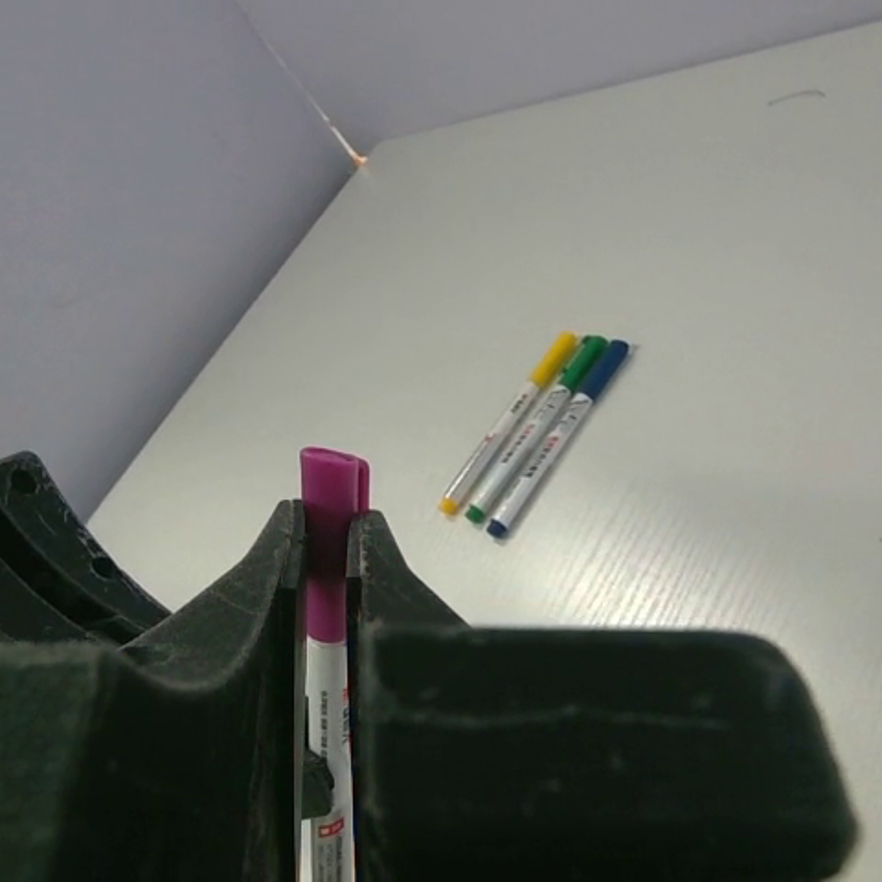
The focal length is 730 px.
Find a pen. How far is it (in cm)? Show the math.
Position in the image: (476, 463)
Edge pixels: (443, 512), (571, 335)
Size in the image = √((571 − 443)² + (512 − 335)²) = 218 px
Actual size ≈ 14.0 cm
Depth = focal length × actual size ÷ size in the image = 730 × 14.0 ÷ 218 = 46.9 cm
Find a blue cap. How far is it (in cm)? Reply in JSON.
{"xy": [616, 353], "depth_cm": 43.0}
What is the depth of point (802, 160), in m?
0.44
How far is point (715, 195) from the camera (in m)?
0.47
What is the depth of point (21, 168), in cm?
69.6
